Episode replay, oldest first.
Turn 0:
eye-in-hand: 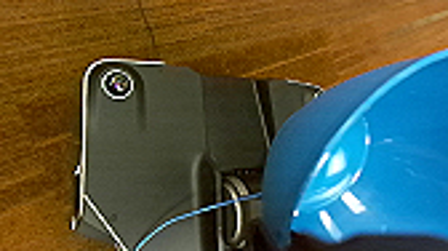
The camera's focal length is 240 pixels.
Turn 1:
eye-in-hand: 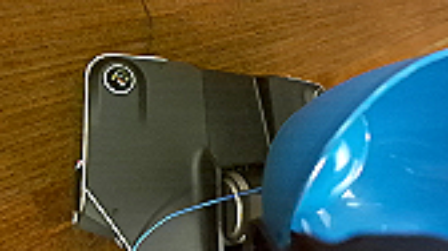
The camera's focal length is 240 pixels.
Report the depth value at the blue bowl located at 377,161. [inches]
7.4 inches
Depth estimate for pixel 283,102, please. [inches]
25.4 inches
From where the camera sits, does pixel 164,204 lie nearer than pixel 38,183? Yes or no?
yes
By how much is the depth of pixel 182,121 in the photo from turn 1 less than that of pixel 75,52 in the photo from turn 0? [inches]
8.3 inches
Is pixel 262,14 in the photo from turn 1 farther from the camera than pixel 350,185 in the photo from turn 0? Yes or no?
yes
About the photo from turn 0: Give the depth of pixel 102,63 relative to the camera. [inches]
17.8 inches
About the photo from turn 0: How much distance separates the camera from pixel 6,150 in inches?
24.2 inches
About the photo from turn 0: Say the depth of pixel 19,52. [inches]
25.6 inches
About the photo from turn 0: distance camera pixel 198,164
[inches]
18.9 inches
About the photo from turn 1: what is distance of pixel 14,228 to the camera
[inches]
23.6 inches
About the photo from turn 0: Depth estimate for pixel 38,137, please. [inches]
25.4 inches
